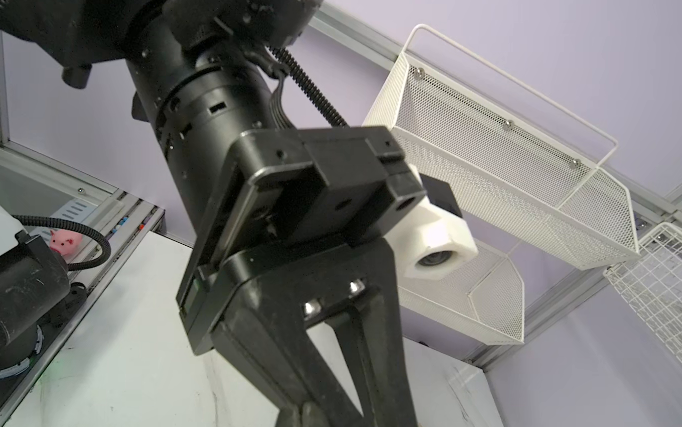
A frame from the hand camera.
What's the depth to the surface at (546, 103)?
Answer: around 50.0 centimeters
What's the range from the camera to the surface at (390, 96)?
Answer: around 41.4 centimeters
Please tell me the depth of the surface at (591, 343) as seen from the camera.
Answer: around 62.0 centimeters
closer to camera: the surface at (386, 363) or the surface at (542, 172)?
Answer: the surface at (386, 363)
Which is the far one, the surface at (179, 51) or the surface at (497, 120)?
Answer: the surface at (497, 120)
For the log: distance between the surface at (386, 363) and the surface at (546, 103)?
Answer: around 49.5 centimeters
